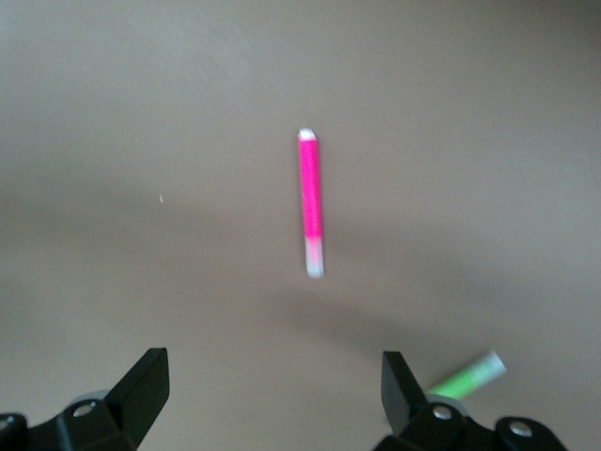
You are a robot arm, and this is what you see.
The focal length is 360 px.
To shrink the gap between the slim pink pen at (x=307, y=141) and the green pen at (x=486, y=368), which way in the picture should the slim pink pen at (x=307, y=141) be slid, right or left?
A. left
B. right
B
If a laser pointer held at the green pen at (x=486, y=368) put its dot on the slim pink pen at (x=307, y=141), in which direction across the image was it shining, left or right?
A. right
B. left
B
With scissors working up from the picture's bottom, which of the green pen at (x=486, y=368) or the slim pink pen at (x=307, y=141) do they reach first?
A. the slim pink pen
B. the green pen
B
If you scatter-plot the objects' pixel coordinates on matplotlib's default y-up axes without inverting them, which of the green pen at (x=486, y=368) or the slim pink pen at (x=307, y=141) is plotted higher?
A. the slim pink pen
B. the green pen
B
